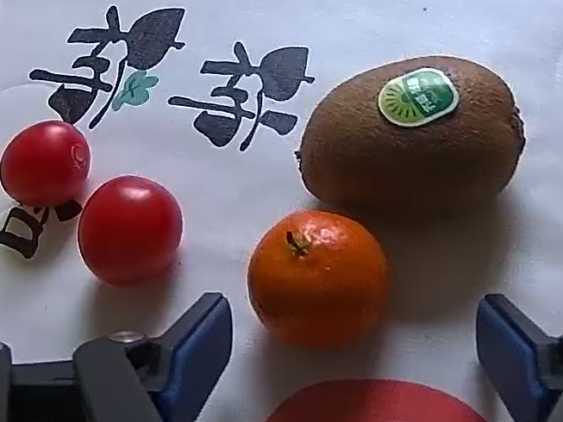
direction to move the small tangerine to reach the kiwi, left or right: right
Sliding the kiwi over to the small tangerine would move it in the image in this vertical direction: down.
